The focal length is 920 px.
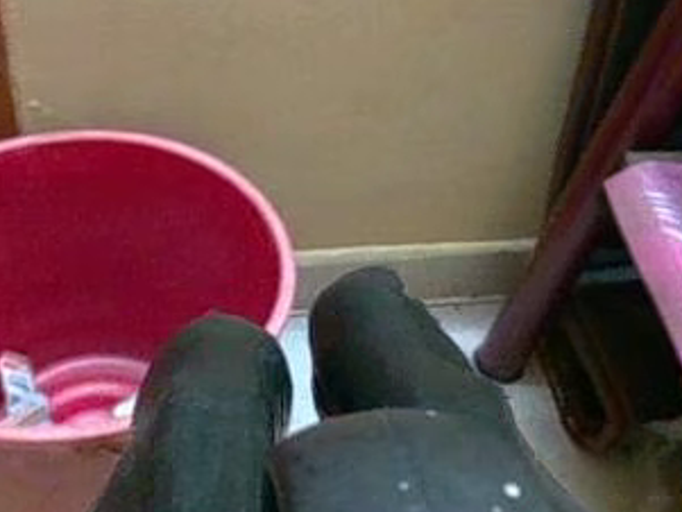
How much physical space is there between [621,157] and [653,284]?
0.098m

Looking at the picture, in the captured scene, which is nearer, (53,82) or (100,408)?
(53,82)

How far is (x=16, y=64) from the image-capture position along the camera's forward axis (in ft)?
2.246

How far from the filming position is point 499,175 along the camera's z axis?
868 mm

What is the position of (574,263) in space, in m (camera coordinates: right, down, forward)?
(0.186, 0.007, 0.762)

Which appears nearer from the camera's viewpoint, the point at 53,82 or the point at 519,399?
the point at 53,82

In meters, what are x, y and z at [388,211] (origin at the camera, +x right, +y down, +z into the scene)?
(0.044, -0.041, 0.877)

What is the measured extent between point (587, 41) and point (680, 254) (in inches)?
7.24

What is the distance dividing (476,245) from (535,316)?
0.125 m

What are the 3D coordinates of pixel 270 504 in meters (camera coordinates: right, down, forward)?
(-0.005, 0.017, 0.063)

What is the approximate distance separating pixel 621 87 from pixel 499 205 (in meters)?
0.239

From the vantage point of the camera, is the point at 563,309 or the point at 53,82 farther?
the point at 563,309

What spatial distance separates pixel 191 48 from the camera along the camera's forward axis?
0.702 metres

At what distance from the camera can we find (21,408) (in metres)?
0.786

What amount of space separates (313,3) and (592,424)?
450 mm

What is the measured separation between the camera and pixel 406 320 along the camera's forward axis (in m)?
0.094

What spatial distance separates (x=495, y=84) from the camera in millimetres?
782

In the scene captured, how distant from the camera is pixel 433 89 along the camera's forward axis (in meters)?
0.775

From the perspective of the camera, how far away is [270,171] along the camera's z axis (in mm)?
809

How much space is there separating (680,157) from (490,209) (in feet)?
0.830

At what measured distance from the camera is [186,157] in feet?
2.233
